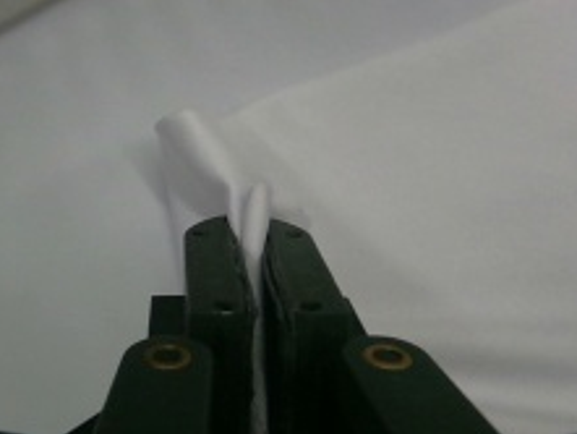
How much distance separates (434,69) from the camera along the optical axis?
147 millimetres

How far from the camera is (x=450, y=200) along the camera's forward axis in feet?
0.436

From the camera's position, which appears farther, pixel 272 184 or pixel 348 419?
pixel 272 184

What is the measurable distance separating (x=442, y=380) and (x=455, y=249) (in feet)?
0.207

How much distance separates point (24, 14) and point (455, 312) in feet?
0.440

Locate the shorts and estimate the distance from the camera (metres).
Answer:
(526, 176), 0.136 metres

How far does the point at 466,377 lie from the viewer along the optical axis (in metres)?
0.117

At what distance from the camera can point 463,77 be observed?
14.7cm

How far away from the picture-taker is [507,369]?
118 mm

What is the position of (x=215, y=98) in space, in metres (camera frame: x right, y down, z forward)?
(-0.019, -0.030, 0.143)

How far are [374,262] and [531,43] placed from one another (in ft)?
0.232

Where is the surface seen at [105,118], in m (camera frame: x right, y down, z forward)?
(-0.046, -0.025, 0.139)

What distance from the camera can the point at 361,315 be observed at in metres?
0.122

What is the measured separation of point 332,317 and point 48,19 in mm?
126

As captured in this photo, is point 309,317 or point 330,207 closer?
point 309,317

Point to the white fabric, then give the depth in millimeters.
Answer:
(254,210), 102 millimeters

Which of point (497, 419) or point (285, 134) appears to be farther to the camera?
point (285, 134)

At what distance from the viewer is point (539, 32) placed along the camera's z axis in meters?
0.152

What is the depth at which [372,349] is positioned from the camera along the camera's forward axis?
2.90 inches
